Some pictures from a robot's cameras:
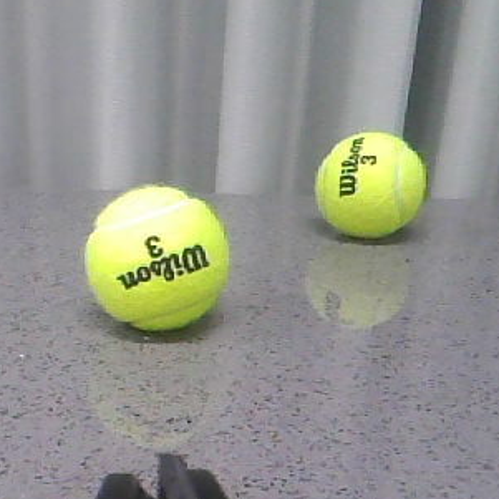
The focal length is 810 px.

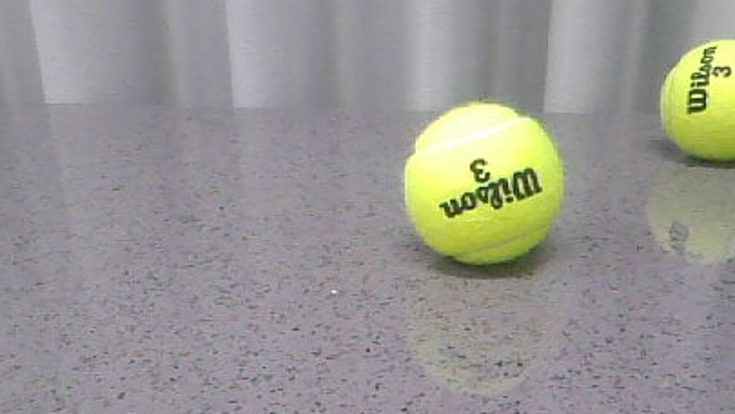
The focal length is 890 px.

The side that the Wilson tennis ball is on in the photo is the right.
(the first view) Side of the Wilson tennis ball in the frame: left.
